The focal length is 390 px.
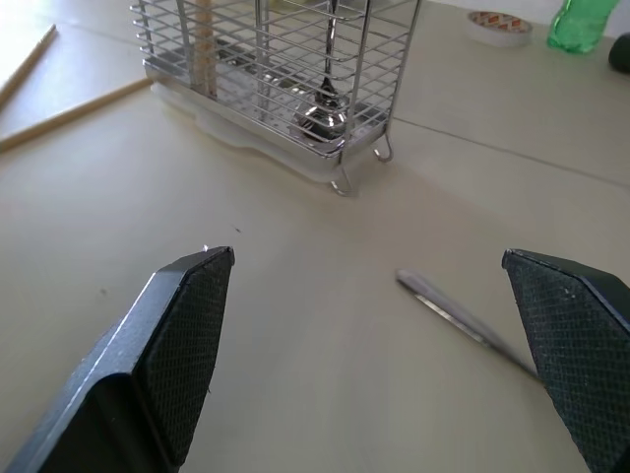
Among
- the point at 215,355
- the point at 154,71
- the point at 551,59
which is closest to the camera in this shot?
the point at 215,355

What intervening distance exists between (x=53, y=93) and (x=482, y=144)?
14.02 inches

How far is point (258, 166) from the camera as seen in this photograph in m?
0.273

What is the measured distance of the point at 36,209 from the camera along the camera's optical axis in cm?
22.8

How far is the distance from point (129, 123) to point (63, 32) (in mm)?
204

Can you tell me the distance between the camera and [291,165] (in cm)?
27.3

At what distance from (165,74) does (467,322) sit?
0.286m

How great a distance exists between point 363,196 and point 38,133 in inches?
9.32

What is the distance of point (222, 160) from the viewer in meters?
0.275

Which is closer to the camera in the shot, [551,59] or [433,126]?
[433,126]

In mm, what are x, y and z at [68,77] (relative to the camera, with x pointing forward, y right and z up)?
(338, -212, 140)

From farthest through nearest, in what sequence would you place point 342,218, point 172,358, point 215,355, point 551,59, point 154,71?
point 551,59
point 154,71
point 342,218
point 215,355
point 172,358

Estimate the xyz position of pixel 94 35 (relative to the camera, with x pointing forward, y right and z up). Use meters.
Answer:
(0.405, -0.226, 0.211)

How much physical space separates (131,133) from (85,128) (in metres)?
0.035

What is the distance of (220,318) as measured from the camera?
9.1cm

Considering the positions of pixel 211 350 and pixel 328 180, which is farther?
pixel 328 180

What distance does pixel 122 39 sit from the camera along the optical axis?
402mm

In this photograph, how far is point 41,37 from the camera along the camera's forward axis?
0.388 meters

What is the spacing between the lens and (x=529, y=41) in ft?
1.670

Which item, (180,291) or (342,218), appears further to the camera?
(342,218)

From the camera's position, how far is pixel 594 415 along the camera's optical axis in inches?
2.70

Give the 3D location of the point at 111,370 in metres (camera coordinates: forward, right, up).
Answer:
(0.057, -0.029, -0.020)
